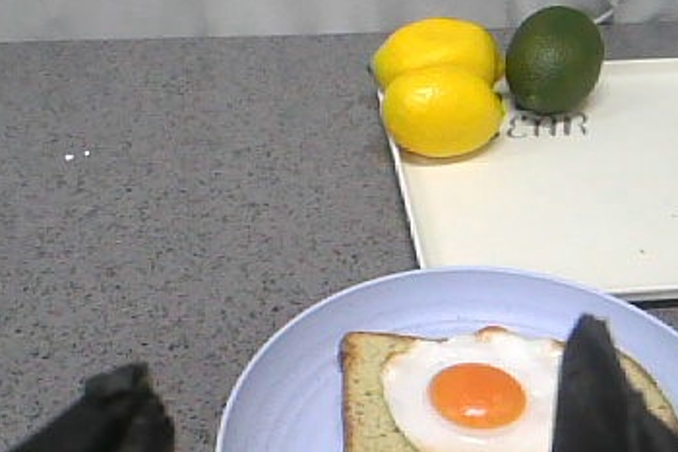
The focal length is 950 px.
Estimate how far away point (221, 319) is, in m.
0.490
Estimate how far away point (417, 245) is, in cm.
52.1
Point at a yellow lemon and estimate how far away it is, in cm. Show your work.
Location: (442, 111)
Opposite edges: (382, 112), (502, 112)
Apparent size = 502 - 382 = 120 px
Real size ≈ 7.6 cm
Distance from the camera = focal length · real size / apparent size = 950 · 7.6 / 120 = 60.2 cm
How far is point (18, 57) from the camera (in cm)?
73.5
